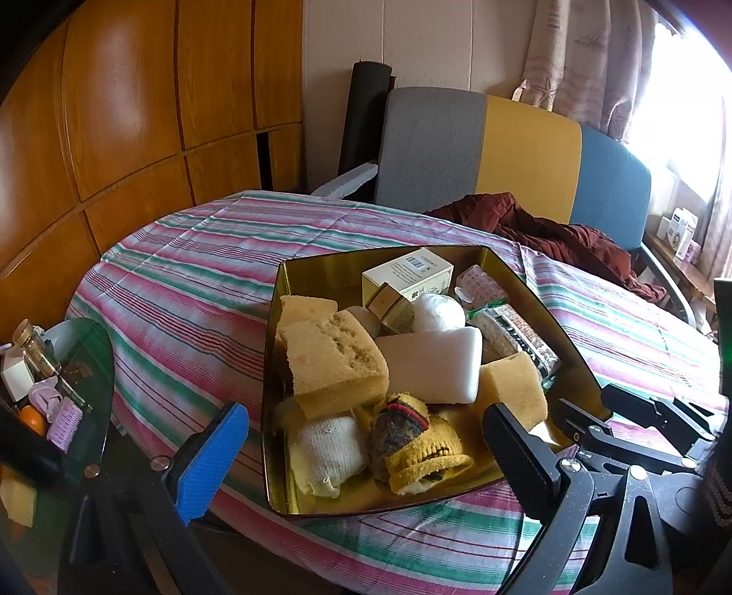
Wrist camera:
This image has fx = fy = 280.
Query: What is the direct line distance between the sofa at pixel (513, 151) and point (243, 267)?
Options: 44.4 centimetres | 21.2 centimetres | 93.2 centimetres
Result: 93.2 centimetres
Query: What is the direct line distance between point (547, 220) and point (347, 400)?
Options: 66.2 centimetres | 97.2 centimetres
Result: 66.2 centimetres
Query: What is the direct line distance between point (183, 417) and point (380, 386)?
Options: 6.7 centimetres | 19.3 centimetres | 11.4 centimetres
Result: 19.3 centimetres
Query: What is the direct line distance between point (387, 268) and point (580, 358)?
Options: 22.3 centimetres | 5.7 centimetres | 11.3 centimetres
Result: 22.3 centimetres
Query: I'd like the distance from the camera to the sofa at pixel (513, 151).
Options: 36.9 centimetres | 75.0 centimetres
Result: 75.0 centimetres
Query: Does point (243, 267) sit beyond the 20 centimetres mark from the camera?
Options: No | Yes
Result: Yes
